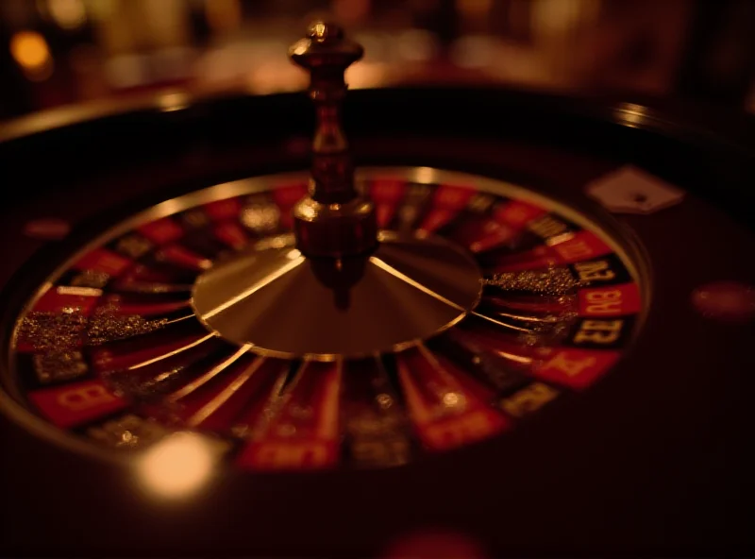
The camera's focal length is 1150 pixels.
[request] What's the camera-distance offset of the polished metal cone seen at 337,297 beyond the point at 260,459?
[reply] 18.2 cm
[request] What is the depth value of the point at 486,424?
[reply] 84.0 cm
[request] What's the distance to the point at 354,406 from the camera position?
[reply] 86.2 cm
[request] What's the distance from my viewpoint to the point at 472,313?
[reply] 98.6 cm
